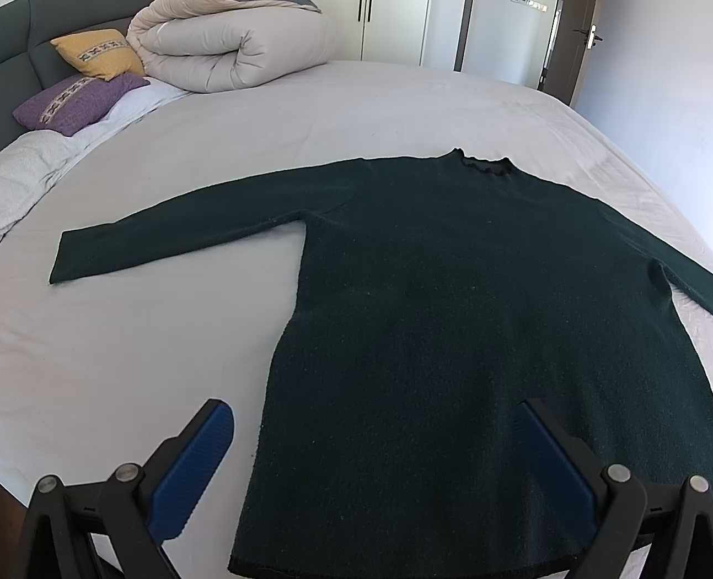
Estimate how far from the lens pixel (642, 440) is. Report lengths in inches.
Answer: Looking through the camera, pixel (642, 440) is about 7.1 in away.
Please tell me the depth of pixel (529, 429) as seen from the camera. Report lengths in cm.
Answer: The estimated depth of pixel (529, 429) from the camera is 8.9 cm.
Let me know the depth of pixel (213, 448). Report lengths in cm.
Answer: Pixel (213, 448) sits 9.1 cm from the camera.
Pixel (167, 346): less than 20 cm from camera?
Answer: No
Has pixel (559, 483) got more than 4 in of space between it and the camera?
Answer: No
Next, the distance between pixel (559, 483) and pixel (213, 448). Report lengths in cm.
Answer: The direct distance between pixel (559, 483) and pixel (213, 448) works out to 10.2 cm.
